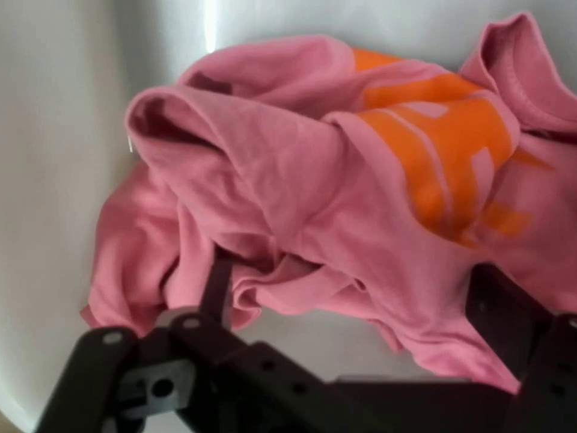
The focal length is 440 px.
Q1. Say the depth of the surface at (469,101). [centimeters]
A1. Maybe 15.3 cm.

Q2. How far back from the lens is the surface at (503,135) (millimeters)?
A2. The depth is 152 mm.

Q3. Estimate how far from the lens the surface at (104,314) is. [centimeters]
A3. Roughly 18.7 cm.

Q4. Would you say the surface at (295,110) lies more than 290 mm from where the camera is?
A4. No

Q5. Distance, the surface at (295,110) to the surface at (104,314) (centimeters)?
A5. Around 11.8 cm.

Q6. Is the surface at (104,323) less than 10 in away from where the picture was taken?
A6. Yes

